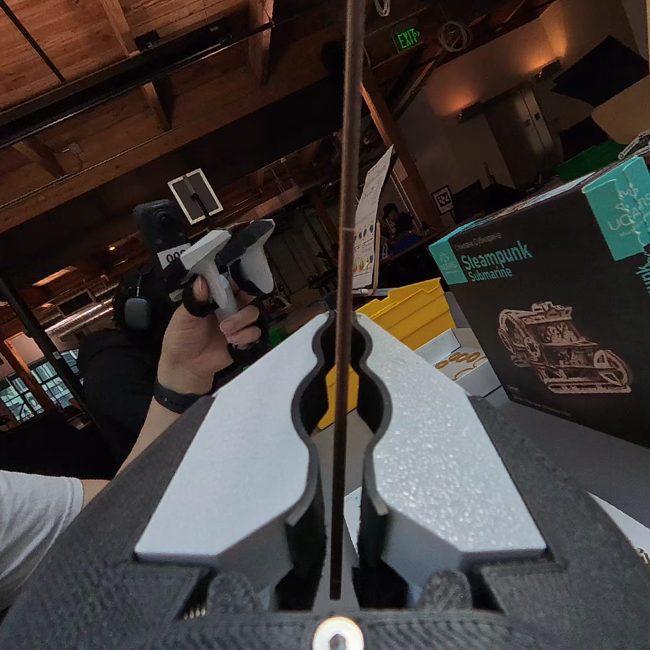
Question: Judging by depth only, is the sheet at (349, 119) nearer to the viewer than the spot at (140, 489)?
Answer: no

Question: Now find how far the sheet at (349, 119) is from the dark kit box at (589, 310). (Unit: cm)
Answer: roughly 20.6 cm

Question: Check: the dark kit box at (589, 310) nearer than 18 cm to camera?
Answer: no

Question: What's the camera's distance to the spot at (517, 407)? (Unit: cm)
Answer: roughly 38.7 cm

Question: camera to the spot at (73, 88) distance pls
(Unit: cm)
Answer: roughly 350.5 cm

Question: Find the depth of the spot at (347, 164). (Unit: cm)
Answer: roughly 10.1 cm

